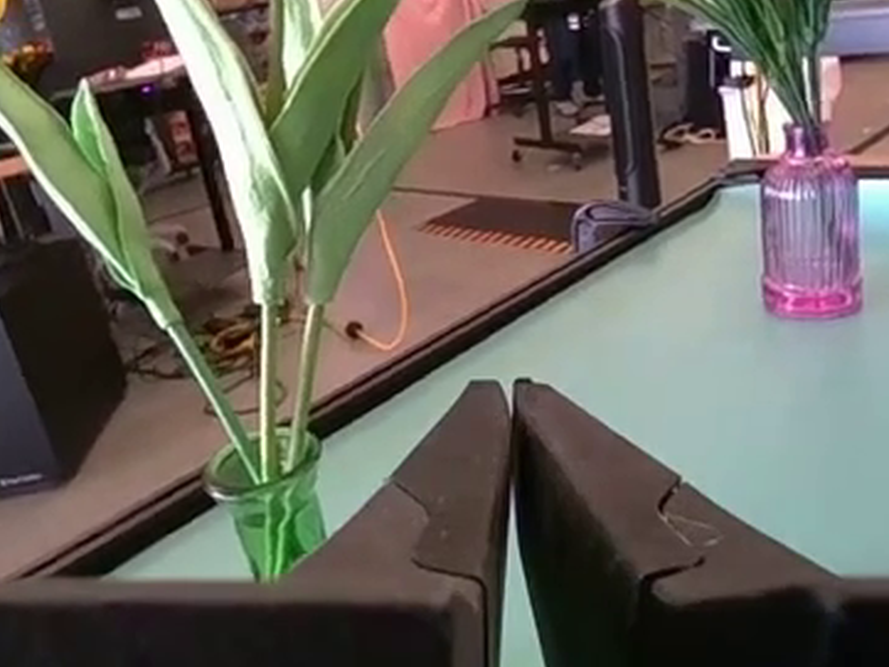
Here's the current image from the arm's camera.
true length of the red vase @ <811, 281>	5 in
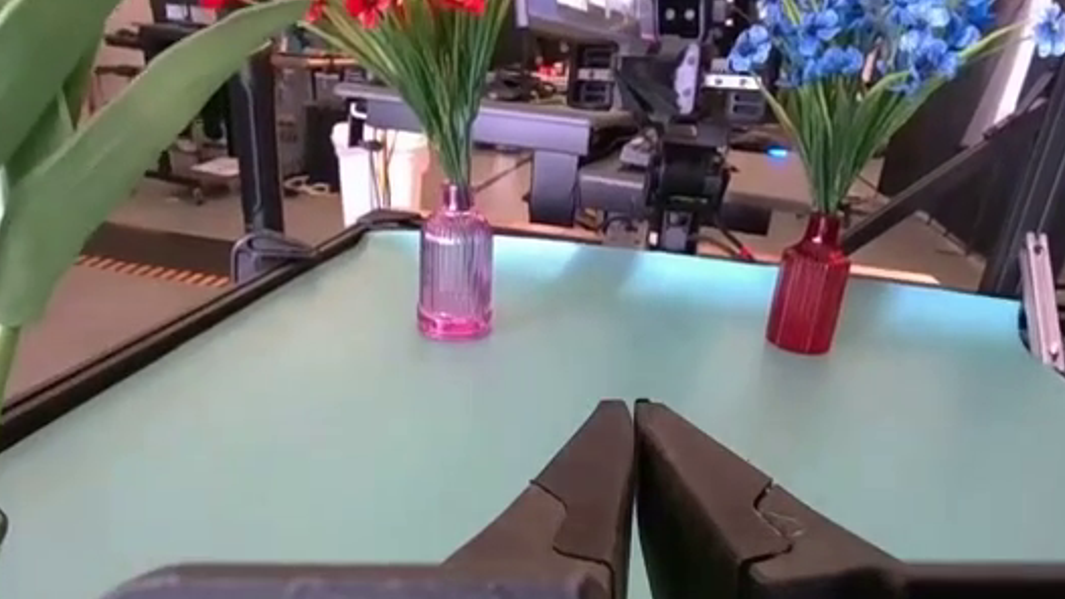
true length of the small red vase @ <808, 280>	5 in
